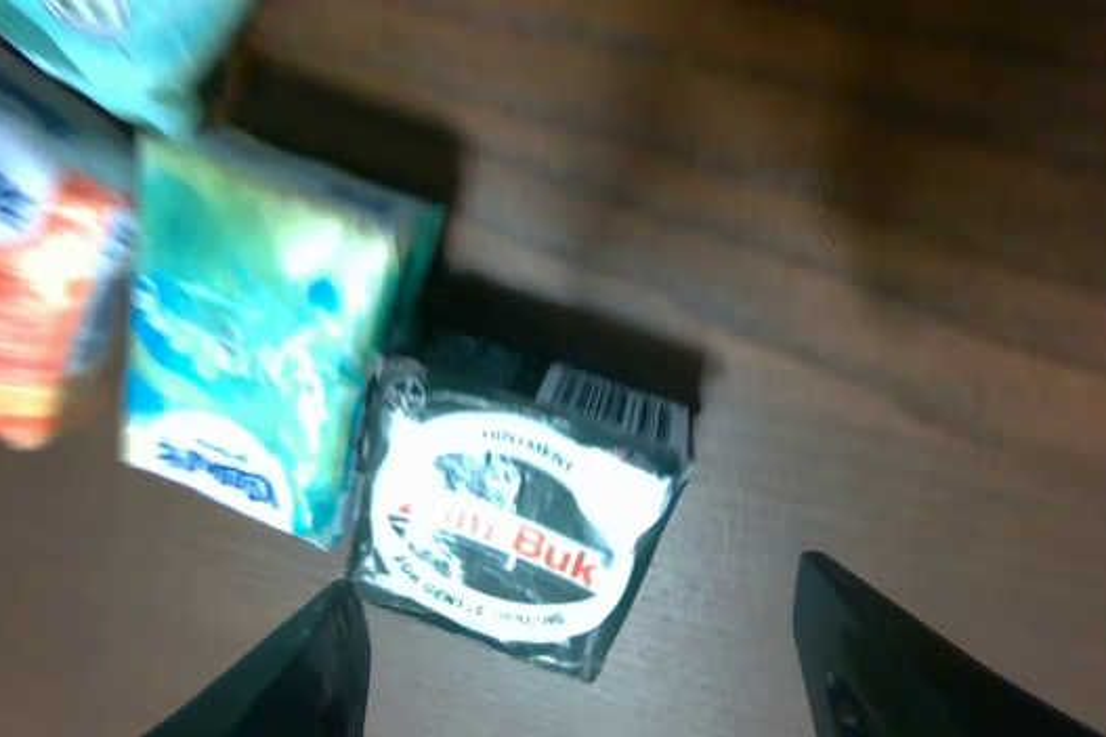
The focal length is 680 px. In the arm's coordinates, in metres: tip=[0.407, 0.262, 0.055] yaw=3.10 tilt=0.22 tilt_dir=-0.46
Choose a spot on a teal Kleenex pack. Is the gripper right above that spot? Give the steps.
Teal Kleenex pack: pixel (280, 263)
Going straight down, the gripper lands at: (599, 495)
Offset right in the picture ~ -0.056 m
Offset up in the picture ~ 0.043 m
Picture right, in the arm's axes = (cos(yaw), sin(yaw)) = (cos(3.10), sin(3.10)) = (-0.999, 0.042)
Picture up, in the arm's axes = (-sin(yaw), cos(yaw)) = (-0.042, -0.999)
Move = offset right * picture right + offset up * picture up = -0.056 * (-0.999, 0.042) + 0.043 * (-0.042, -0.999) = (0.054, -0.045) m
Goal = tip + move = (0.407, 0.262) + (0.054, -0.045) = (0.461, 0.217) m
Length of the move = sqrt(0.054**2 + (-0.045)**2) = 0.070 m
Lined up (within 0.02 m)? 0.070 >= 0.02, so no
